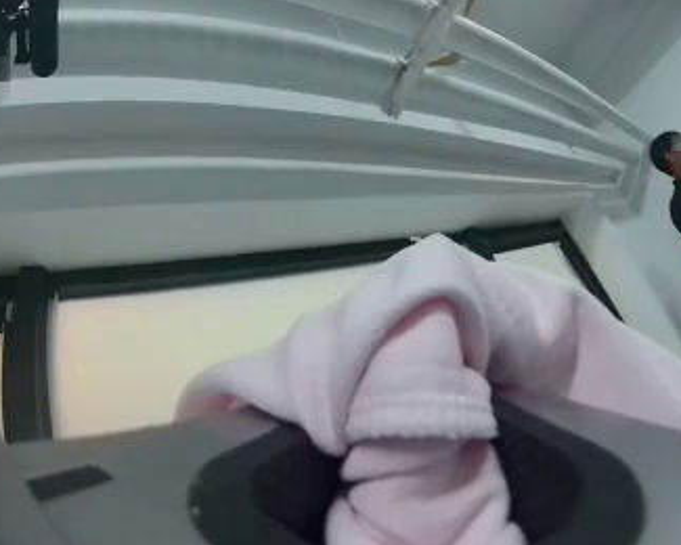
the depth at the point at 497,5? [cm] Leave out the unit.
162
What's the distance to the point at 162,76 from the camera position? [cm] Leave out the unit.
63
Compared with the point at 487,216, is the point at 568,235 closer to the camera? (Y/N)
N.
